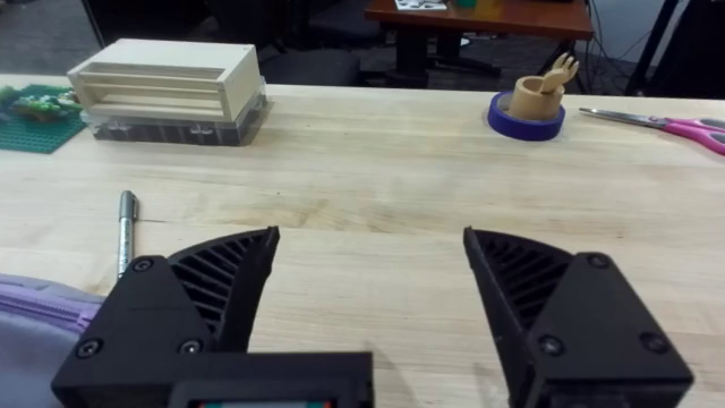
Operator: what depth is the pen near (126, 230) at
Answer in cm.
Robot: 39.2cm
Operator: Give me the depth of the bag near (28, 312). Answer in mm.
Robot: 226mm
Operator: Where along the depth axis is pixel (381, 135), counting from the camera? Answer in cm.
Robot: 53.7cm
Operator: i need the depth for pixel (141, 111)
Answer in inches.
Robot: 19.3in
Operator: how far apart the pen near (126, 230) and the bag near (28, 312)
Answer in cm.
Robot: 17.4cm
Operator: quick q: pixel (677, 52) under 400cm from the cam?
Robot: Yes
